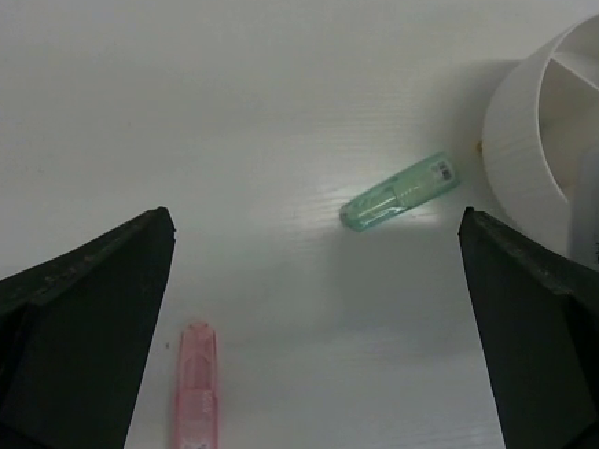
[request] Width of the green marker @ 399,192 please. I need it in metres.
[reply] Maybe 0.025 m.
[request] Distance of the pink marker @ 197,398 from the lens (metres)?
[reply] Estimated at 0.317 m.
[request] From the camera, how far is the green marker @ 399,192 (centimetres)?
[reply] The camera is 36.0 cm from the green marker @ 399,192.
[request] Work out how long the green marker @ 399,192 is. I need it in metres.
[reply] Estimated 0.084 m.
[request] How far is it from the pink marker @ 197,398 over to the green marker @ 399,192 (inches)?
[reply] I get 7.0 in.
